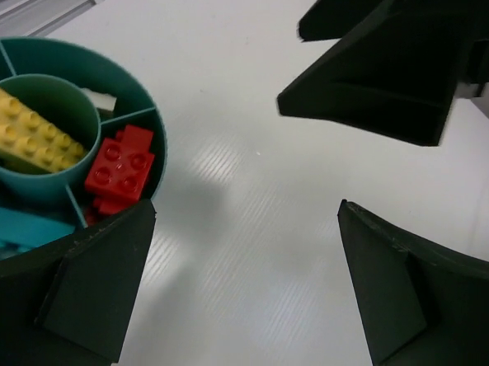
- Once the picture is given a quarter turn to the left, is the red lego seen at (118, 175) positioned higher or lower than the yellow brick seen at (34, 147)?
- higher
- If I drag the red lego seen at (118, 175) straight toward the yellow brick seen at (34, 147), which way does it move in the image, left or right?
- left
